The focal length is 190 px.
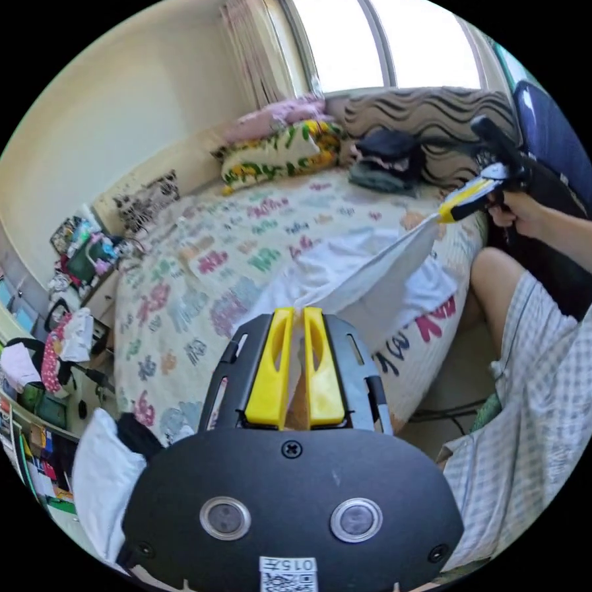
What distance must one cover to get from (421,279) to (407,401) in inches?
14.26

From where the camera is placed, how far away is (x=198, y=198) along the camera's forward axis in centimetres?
176.5

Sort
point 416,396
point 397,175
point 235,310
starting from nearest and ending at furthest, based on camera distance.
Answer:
point 416,396, point 235,310, point 397,175

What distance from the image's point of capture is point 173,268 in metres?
0.92

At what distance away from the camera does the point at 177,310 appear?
683mm

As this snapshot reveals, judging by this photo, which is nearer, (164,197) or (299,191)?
(299,191)

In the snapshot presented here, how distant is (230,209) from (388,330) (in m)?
1.28

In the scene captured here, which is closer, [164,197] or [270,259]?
[270,259]

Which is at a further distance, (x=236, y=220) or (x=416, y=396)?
(x=236, y=220)

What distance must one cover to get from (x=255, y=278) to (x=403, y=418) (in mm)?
631

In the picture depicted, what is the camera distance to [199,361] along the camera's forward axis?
512 millimetres

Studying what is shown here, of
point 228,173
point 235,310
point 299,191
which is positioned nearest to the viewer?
point 235,310

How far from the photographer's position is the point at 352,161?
48.49 inches

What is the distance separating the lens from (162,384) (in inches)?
19.27

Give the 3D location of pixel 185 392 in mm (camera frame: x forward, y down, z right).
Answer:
(458, 289, -336)

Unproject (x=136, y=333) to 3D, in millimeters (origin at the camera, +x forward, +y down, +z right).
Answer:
(684, 171, -765)

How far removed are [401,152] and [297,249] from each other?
0.82m

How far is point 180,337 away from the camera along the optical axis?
59.0 cm

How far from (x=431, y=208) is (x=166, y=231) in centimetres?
196.9

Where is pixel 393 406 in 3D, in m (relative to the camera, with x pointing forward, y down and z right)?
(0.331, 0.243, 0.217)

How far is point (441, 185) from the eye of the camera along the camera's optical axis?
0.87m

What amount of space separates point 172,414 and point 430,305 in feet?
2.73

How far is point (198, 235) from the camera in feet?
3.62
